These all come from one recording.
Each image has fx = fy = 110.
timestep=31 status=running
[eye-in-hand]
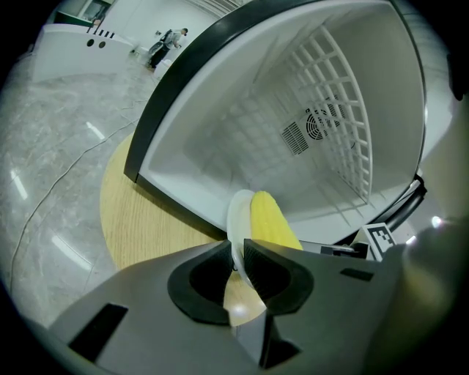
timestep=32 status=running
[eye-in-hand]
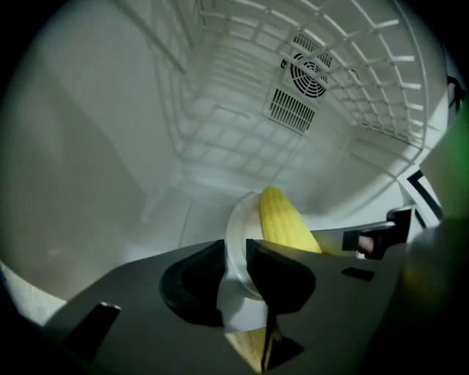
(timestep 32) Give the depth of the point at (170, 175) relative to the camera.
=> About 6.7 inches from the camera.
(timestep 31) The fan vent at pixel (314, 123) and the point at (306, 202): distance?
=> Somewhere around 9.2 inches.
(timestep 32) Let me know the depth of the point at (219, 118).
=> 6.0 inches, roughly.
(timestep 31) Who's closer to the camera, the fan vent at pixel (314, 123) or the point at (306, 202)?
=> The fan vent at pixel (314, 123) is the nearer one.
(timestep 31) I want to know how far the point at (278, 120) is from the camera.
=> It's 9.4 inches away.
